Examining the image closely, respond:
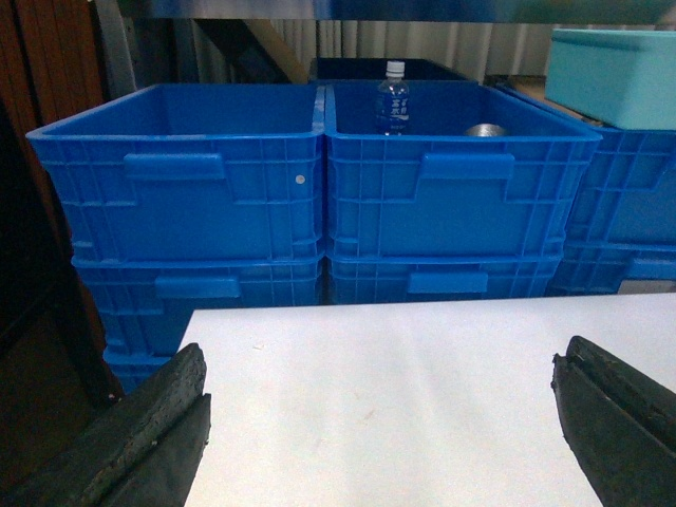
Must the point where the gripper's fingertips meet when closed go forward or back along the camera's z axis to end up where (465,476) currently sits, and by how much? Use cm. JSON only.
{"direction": "forward", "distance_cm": 24.8}

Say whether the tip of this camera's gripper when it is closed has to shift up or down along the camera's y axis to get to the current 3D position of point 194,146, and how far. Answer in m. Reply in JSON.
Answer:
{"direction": "up", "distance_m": 0.147}

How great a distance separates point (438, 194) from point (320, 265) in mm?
175

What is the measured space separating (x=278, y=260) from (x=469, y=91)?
570 millimetres

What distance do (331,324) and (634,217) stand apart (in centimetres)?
43.3

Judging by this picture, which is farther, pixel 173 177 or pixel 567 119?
pixel 567 119

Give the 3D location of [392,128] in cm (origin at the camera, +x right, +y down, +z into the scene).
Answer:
(8.2, -25.0, 78.6)

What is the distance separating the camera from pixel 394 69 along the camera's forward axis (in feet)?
2.45

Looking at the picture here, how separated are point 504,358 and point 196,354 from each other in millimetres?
437

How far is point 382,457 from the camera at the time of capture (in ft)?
1.19

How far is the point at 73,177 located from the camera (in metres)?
0.46

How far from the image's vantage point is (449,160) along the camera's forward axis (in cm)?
46.8

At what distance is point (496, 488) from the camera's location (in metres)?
0.34

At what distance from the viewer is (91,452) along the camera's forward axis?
0.07 meters

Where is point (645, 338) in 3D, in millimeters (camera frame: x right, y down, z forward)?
(352, 88, 503)

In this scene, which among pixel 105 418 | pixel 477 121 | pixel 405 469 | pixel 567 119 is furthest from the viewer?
pixel 477 121

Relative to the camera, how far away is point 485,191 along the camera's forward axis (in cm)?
50.6

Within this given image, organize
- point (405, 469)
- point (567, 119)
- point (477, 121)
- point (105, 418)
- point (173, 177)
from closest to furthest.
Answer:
point (105, 418), point (405, 469), point (173, 177), point (567, 119), point (477, 121)

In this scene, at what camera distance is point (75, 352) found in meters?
1.07

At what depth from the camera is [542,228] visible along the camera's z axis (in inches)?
21.32

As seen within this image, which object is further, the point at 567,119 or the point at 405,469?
the point at 567,119

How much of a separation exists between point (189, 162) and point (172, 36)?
0.77 meters

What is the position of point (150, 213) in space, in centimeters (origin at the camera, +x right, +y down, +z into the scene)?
(-22.7, -5.8, 49.2)

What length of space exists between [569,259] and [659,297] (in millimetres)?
122

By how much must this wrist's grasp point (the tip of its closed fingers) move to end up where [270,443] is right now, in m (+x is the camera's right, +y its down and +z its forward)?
(-0.076, 0.135, 0.275)

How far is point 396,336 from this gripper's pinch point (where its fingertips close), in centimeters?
41.1

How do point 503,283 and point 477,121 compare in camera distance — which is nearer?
point 503,283
